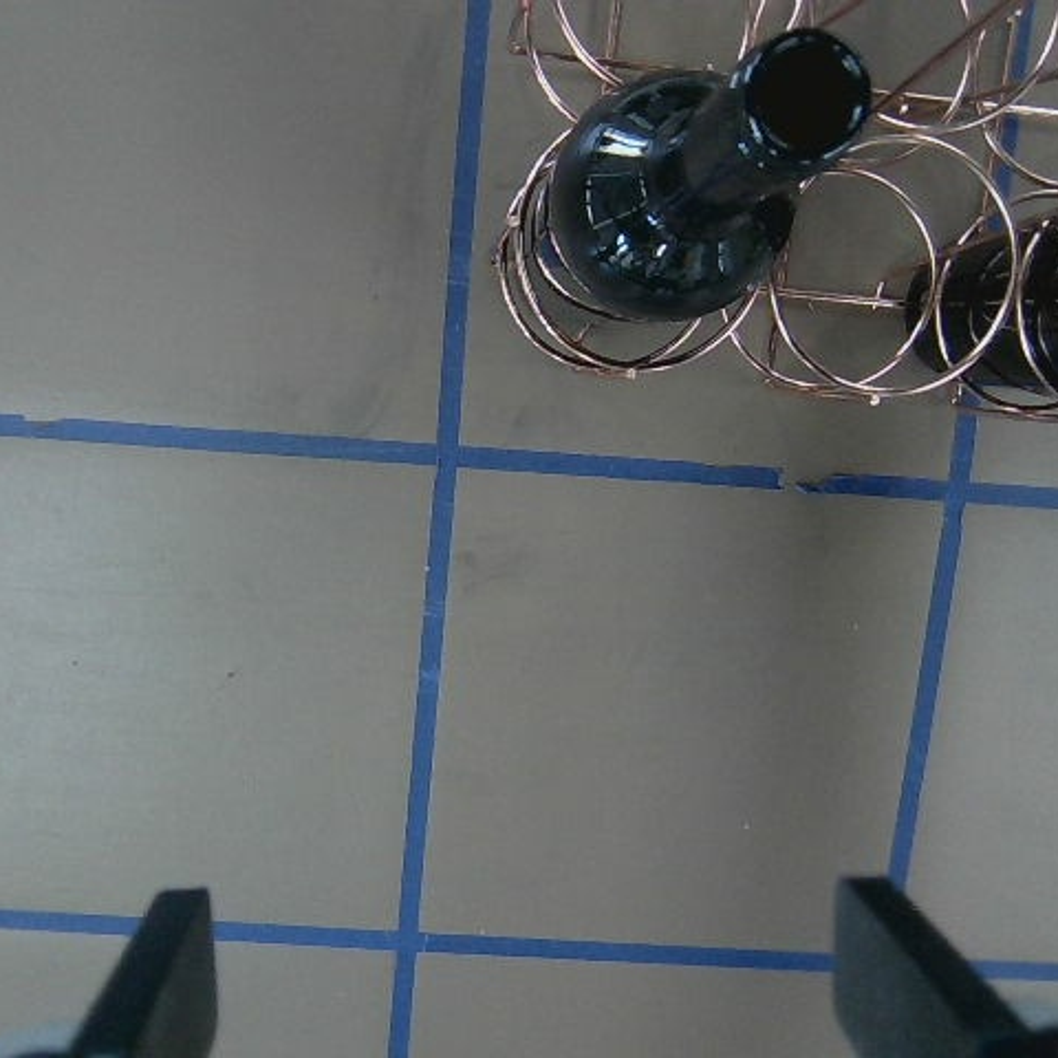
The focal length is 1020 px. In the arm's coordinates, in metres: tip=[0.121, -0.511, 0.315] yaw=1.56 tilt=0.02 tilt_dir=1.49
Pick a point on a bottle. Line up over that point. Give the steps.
Bottle: pixel (679, 175)
Going straight down, the gripper lands at: (457, 591)
Offset right in the picture ≈ 0.052 m
Offset up in the picture ≈ 0.136 m
Picture right, in the arm's axes = (cos(yaw), sin(yaw)) = (cos(1.56), sin(1.56)) = (0.011, 1.000)
Picture up, in the arm's axes = (-sin(yaw), cos(yaw)) = (-1.000, 0.011)
Move = offset right × picture right + offset up × picture up = 0.052 × (0.011, 1.000) + 0.136 × (-1.000, 0.011) = (-0.135, 0.053) m
Target = tip + move = (0.121, -0.511) + (-0.135, 0.053) = (-0.014, -0.458) m
Distance to move = √((-0.135)² + 0.053²) = 0.145 m
Already lined up (within 0.02 m)? 0.145 ≥ 0.02, so no
